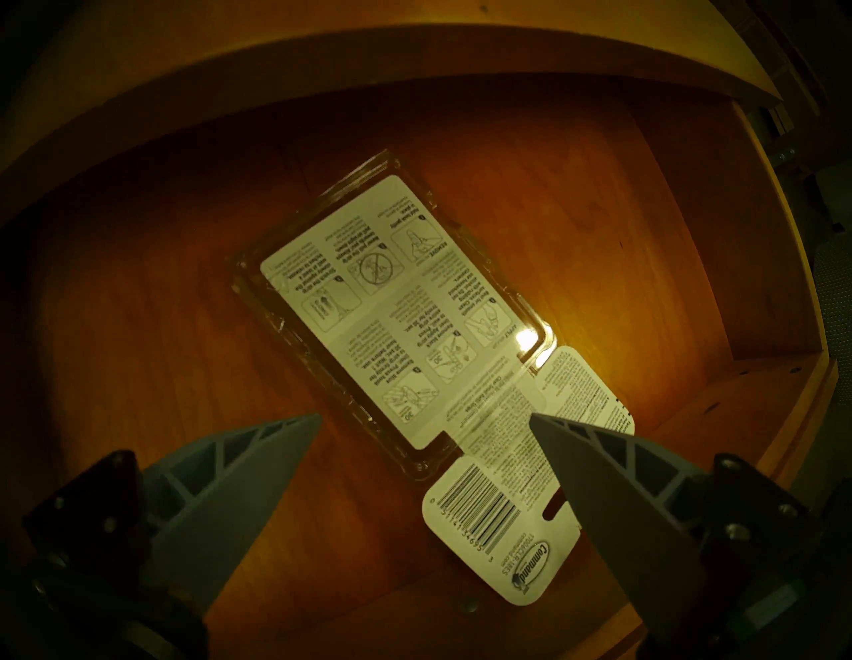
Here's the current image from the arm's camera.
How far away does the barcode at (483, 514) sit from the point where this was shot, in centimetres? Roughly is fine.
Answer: 12 centimetres.
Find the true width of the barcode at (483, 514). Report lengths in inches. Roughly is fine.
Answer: 1 inch.
